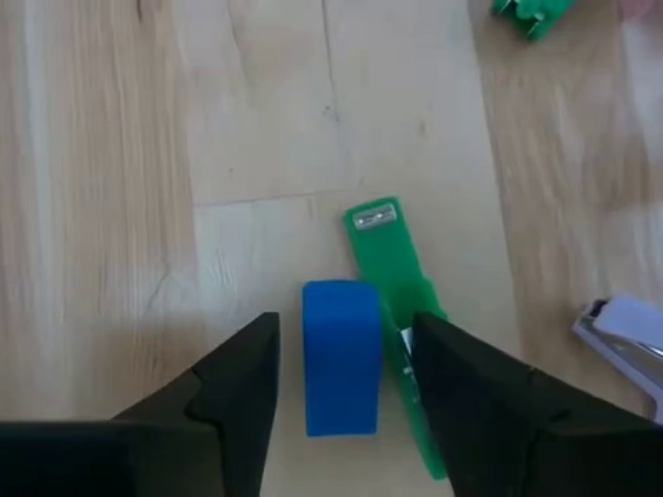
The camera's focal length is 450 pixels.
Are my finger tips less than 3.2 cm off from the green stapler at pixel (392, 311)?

Yes.

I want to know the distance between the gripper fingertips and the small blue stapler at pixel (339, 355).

0.8 cm.

